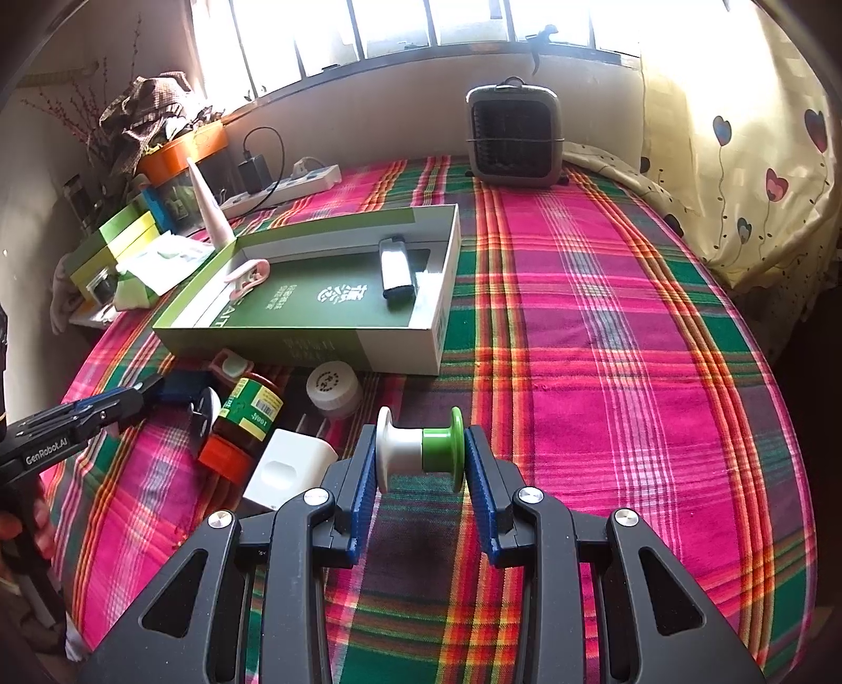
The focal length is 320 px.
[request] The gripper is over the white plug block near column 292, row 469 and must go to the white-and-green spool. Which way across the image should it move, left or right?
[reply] right
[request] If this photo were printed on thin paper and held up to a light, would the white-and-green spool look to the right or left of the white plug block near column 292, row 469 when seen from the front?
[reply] right
